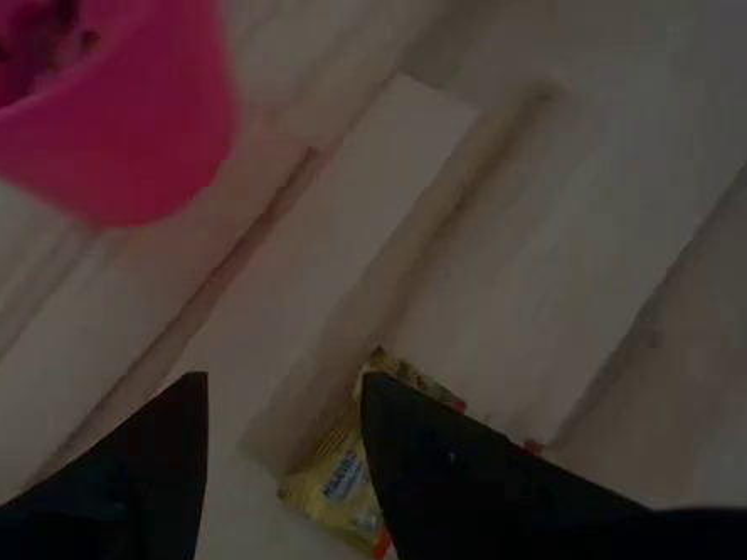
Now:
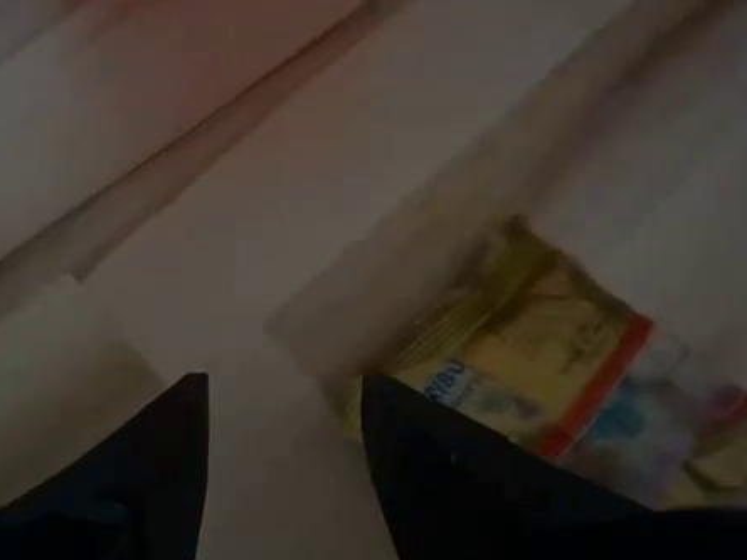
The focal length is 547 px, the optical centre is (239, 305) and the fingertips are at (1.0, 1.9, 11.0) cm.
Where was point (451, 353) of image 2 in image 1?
[349, 445]
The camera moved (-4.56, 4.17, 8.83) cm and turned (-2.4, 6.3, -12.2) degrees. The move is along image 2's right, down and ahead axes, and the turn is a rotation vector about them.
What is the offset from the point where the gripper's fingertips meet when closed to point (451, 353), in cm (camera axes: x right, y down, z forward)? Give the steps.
In image 1: (349, 445)
Lens distortion: small
Without the rotation = (349, 445) rotated by (2.4, -6.3, 12.2) degrees = (258, 433)
Shift in x = 258 - 451 = -193 px
Pixels from centre = 258 - 239 = 19 px
Depth = (focal length * move right - pixels from centre * move ahead) / shift = (547 * (-4.56) - 19 * 8.83) / (-193) = (-2494.32 - 167.77) / (-193) = -2662.09 / (-193) = 13.8 cm
Right of the camera = (x - centre x) * depth / focal length = (451 - 239) * 13.8 / 547 = 5.3 cm
Down from the camera = (y - centre y) * depth / focal length = (353 - 305) * 13.8 / 547 = 1.2 cm
Offset = (right, down, depth) - fingertips = (5.3, 1.2, 13.8) - (1.0, 1.9, 11.0) = (4.3, -0.7, 2.8) cm
If I closed now, would that point be between the fingertips? no
